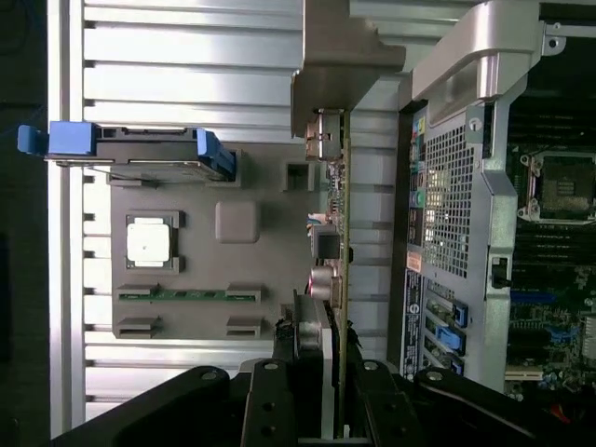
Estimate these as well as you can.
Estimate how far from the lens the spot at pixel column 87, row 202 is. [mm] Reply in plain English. The range from the camera to the spot at pixel column 87, row 202 is 391mm.
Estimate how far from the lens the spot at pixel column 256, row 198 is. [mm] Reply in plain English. The range from the camera to the spot at pixel column 256, row 198 is 386mm.
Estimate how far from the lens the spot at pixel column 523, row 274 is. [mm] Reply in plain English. The range from the camera to the spot at pixel column 523, row 274 is 384mm.
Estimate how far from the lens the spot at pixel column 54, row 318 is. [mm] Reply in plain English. The range from the camera to the spot at pixel column 54, row 318 is 393mm.
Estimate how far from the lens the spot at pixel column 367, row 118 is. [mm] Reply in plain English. The range from the camera to the spot at pixel column 367, row 118 is 390mm.
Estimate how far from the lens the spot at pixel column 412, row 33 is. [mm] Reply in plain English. The range from the camera to the spot at pixel column 412, row 33 is 385mm.
